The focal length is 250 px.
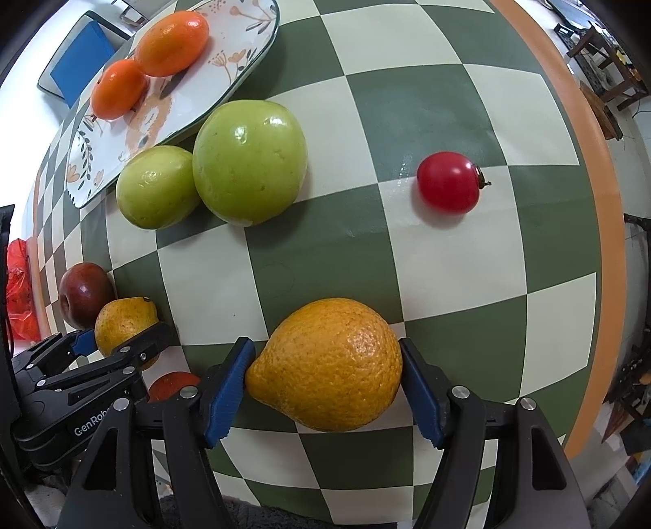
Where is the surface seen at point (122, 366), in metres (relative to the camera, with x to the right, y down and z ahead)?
(-0.106, 0.048, 0.094)

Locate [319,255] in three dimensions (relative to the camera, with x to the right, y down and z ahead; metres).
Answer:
(-0.002, -0.011, 0.133)

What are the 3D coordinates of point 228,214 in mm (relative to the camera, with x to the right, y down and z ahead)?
(-42, -27, 102)

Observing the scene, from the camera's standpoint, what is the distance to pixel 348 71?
114mm

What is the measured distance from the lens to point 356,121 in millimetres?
119

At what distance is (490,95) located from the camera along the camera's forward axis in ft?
0.32

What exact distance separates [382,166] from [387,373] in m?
0.10

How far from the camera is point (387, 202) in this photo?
123 millimetres

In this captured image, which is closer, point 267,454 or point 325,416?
point 325,416

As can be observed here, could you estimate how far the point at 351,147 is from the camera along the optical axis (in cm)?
12.2

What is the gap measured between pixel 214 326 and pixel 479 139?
20.1 centimetres

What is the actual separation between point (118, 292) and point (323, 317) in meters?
0.21

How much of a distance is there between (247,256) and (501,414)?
5.77 inches

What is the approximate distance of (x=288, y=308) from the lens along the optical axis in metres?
0.14

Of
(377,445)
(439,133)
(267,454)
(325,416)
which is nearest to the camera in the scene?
(325,416)

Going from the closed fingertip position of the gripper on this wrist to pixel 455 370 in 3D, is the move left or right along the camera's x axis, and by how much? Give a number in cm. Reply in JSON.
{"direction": "right", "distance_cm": 7.7}

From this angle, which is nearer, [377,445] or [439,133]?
[439,133]

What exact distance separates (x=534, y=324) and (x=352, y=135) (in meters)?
0.16

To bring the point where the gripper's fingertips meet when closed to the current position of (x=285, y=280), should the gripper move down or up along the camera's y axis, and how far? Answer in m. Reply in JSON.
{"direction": "up", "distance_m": 0.034}

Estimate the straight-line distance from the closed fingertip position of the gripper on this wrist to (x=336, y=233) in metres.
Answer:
0.06

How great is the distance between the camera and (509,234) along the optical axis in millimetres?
110

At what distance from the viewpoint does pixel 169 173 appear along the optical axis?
0.338 ft

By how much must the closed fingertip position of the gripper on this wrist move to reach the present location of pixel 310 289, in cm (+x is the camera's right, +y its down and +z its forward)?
(-0.8, -2.9, 0.8)

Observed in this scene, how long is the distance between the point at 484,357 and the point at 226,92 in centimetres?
21.3

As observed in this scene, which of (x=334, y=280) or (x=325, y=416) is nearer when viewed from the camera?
(x=325, y=416)

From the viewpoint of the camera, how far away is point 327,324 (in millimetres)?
91

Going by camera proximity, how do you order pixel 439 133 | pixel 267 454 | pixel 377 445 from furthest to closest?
pixel 267 454 > pixel 377 445 > pixel 439 133
